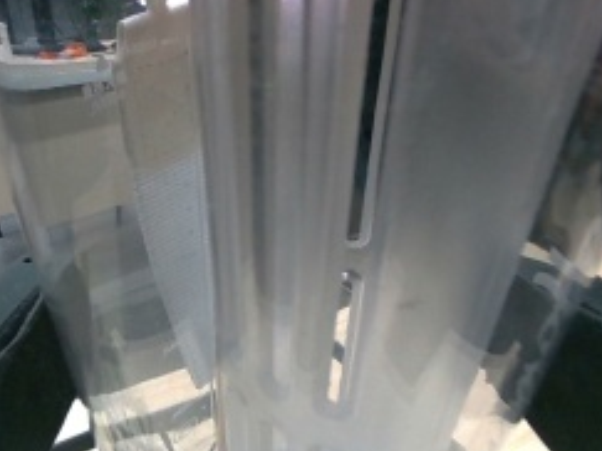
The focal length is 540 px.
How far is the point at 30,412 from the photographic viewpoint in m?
0.071

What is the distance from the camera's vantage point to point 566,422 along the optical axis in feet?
0.266

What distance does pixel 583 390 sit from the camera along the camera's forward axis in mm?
78

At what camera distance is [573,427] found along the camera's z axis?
0.262ft

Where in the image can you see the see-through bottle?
(313, 221)
